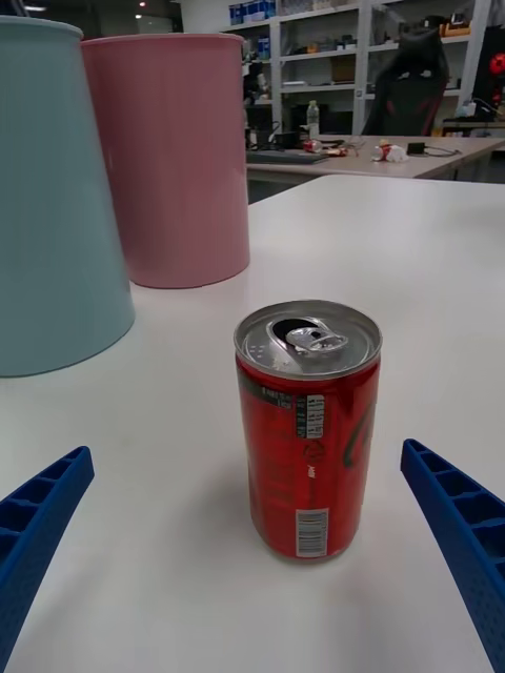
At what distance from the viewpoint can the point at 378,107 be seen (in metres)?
2.793

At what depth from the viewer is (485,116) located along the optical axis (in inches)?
114.85

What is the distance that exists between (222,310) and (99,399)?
0.147 metres

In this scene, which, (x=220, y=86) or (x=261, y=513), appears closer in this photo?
(x=261, y=513)

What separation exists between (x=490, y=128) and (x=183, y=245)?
3336 mm

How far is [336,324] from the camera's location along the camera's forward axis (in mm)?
153

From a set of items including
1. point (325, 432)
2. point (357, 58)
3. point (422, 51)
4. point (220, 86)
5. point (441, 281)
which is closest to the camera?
point (325, 432)

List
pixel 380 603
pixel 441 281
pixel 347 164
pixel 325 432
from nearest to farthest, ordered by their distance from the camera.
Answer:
pixel 325 432
pixel 380 603
pixel 441 281
pixel 347 164

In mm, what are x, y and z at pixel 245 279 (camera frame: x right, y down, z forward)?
(-6, -65, 452)

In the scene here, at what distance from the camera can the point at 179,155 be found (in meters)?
0.369

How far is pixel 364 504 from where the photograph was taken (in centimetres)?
20.1

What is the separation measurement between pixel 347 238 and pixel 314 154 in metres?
1.488

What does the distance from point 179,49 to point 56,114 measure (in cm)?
13.1

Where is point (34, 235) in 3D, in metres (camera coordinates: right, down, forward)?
(-0.144, -0.069, 0.272)

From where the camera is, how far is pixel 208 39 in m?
0.337

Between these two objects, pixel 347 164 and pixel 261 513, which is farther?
pixel 347 164

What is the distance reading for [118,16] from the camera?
655.2 cm

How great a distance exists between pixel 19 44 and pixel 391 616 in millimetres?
336

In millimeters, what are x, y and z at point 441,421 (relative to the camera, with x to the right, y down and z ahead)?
(114, 49, 246)

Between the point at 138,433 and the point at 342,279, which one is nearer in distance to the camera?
the point at 138,433

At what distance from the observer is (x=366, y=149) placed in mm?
1890

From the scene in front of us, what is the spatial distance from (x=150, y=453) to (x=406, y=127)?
10.115 ft

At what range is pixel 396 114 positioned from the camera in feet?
9.027
